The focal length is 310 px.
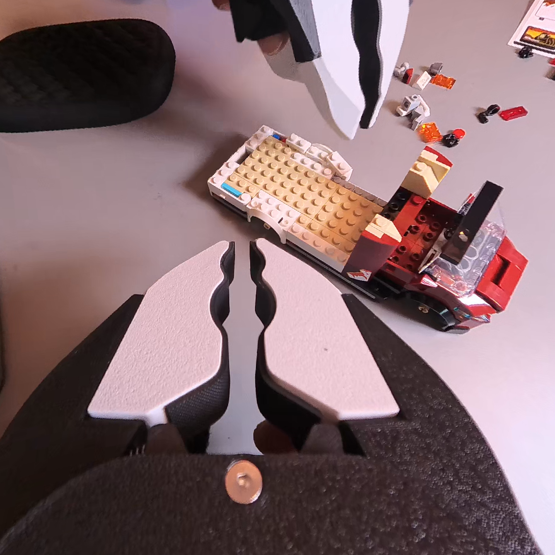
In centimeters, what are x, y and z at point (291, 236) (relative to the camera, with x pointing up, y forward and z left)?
(2.6, 19.5, -0.7)

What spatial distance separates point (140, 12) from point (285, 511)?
0.443 meters

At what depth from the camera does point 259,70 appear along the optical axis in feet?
0.906

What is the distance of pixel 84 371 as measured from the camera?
0.224 ft

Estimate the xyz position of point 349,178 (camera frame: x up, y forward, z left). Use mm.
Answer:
(74, 232, -50)

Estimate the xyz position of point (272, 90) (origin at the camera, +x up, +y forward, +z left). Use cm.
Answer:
(16.5, 26.7, 0.7)

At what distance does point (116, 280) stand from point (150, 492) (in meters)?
0.178

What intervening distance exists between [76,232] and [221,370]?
20.1cm

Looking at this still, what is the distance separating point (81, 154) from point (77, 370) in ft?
0.789

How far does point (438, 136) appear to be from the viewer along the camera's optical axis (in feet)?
0.799

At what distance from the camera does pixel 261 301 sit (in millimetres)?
104

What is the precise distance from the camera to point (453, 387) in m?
0.183

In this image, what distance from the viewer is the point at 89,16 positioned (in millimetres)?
309

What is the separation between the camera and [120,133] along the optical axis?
0.246 meters

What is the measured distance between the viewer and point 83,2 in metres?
0.319

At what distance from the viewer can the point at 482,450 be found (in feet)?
0.209
